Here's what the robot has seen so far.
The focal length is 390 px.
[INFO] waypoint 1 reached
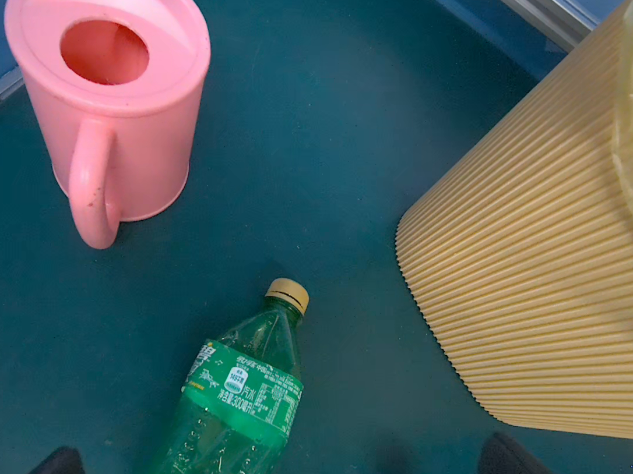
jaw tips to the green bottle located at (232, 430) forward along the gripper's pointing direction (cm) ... 8.5
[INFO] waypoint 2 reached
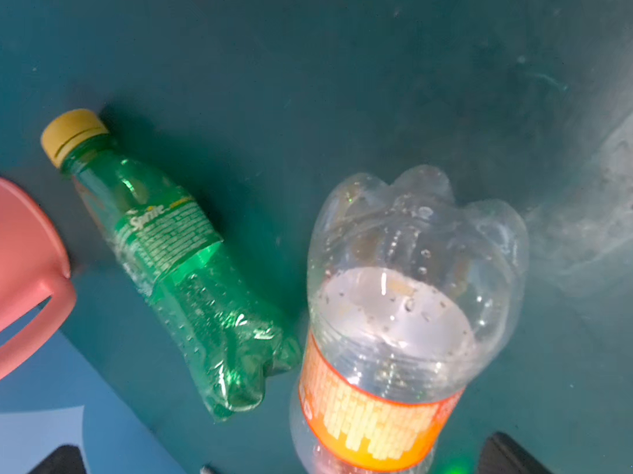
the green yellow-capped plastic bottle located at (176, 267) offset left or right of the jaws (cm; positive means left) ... +3.9
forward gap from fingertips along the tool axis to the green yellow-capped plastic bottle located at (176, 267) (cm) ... 7.9
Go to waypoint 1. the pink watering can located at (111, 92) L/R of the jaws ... left
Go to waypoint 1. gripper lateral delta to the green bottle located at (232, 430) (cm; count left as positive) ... +2.1
